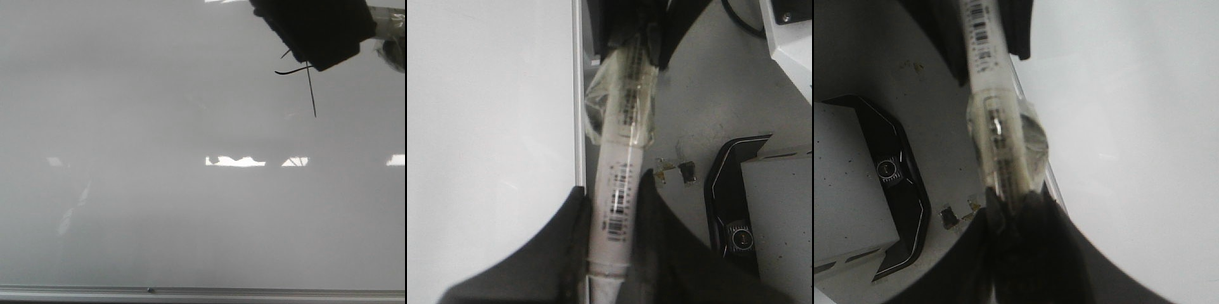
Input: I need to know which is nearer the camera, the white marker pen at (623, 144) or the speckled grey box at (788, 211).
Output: The white marker pen.
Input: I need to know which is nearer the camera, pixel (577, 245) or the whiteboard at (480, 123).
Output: Pixel (577, 245).
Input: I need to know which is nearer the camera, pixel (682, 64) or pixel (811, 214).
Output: Pixel (811, 214).
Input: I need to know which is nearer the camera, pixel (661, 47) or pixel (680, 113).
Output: Pixel (661, 47).
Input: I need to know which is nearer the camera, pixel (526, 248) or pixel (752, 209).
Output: Pixel (526, 248).
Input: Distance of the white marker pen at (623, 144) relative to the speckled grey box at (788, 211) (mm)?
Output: 661 millimetres.
